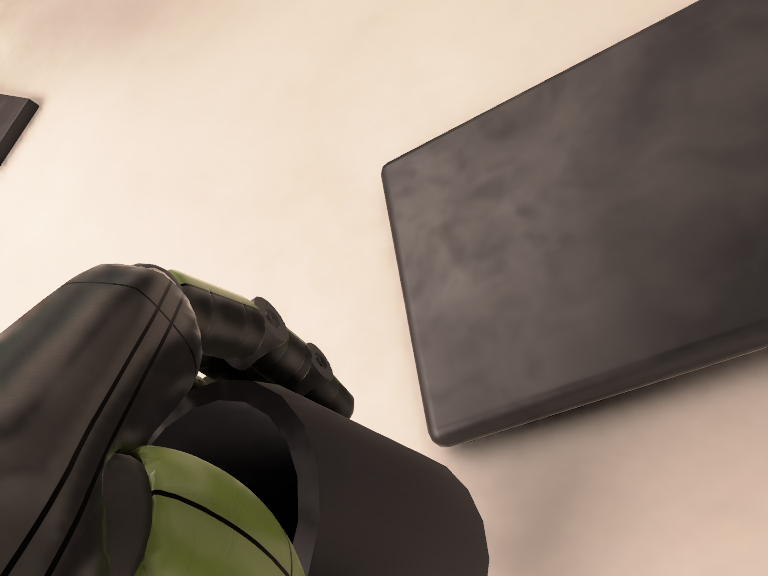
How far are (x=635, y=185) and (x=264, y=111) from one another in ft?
1.025

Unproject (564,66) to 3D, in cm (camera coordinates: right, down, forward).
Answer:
(10.4, -12.8, 35.9)

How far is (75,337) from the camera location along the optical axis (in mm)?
102

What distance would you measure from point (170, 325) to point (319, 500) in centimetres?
5.4

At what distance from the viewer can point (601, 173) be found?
0.977 ft

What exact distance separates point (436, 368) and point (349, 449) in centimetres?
14.1

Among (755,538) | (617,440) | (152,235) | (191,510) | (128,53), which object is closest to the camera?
(191,510)

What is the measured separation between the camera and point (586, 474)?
10.29 inches

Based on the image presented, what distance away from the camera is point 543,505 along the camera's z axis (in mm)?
265

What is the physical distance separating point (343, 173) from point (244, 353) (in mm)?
266

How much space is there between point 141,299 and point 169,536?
0.048 m

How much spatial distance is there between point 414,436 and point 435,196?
130 mm

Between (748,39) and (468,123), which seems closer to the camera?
(748,39)

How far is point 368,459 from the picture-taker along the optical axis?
0.169 m

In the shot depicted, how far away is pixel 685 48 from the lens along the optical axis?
303 mm

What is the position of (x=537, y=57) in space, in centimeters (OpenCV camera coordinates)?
(9.2, -13.8, 37.3)

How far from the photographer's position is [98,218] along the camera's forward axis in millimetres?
561

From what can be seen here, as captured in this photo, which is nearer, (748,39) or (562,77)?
(748,39)

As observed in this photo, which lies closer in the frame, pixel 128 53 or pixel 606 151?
pixel 606 151

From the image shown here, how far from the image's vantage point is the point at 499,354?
0.286m

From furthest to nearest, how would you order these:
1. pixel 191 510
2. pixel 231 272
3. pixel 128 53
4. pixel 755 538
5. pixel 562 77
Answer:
pixel 128 53 > pixel 231 272 > pixel 562 77 > pixel 755 538 > pixel 191 510

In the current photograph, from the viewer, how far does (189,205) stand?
0.496 meters

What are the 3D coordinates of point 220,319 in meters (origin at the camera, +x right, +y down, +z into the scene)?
(-0.040, 0.008, 0.153)
